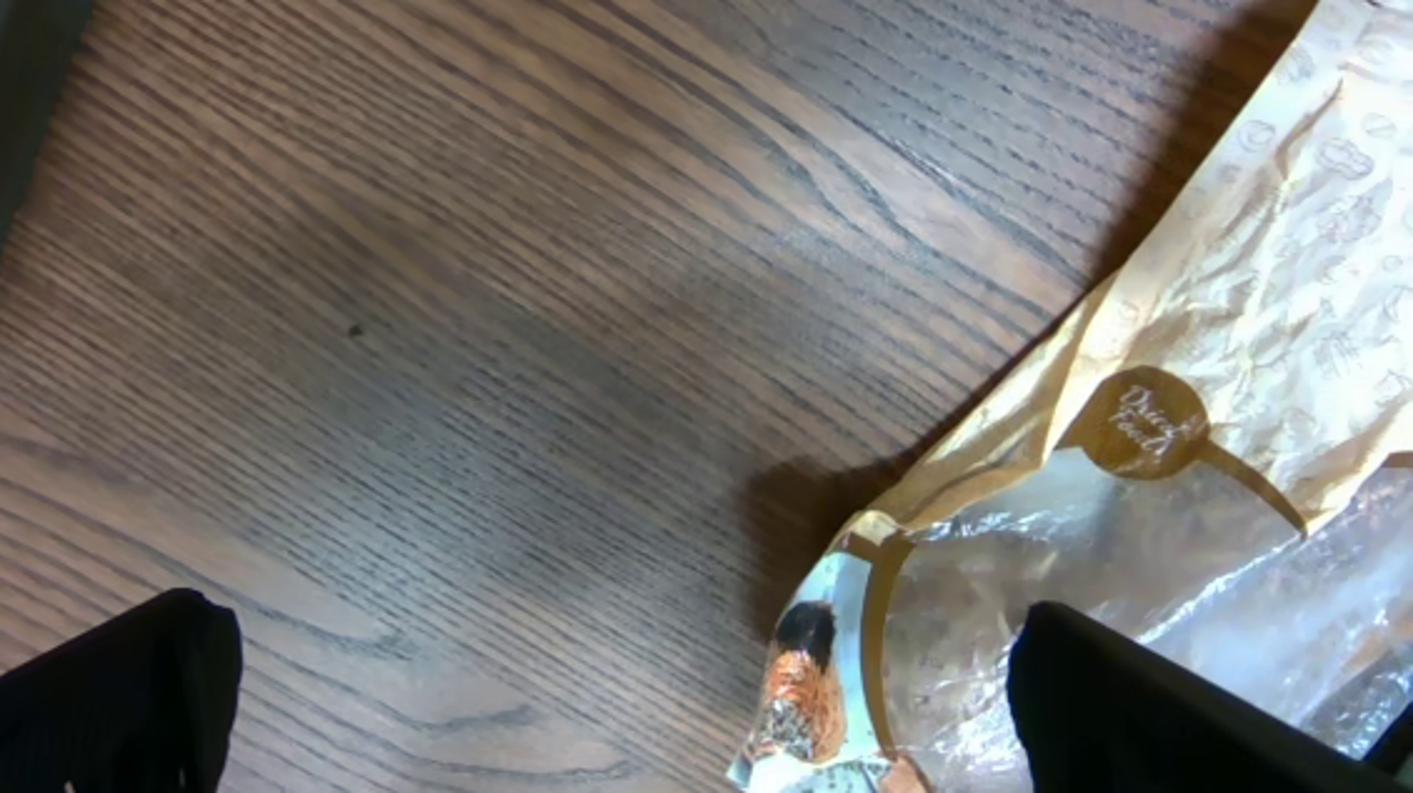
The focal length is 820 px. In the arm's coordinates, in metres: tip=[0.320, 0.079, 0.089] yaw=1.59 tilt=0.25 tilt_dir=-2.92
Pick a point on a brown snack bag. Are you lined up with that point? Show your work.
Brown snack bag: at (1181, 436)
Spot straight below the gripper: (634, 407)
Gap right in the picture ≈ 0.108 m
Gap up in the picture ≈ 0.005 m (measured in the arm's xy plane; from this camera angle, the point appears below the landing spot)
Picture right, in the arm's axes = (cos(yaw), sin(yaw)) = (cos(1.59), sin(1.59)) = (-0.019, 1.000)
Picture up, in the arm's axes = (-sin(yaw), cos(yaw)) = (-1.000, -0.019)
Move = gap right × picture right + gap up × picture up = 0.108 × (-0.019, 1.000) + 0.005 × (-1.000, -0.019) = (-0.007, 0.108) m
Goal = tip + move = (0.320, 0.079) + (-0.007, 0.108) = (0.313, 0.187) m
Length of the move = √((-0.007)² + 0.108²) = 0.108 m
Lined up (within 0.02 m)? 0.108 ≥ 0.02, so no
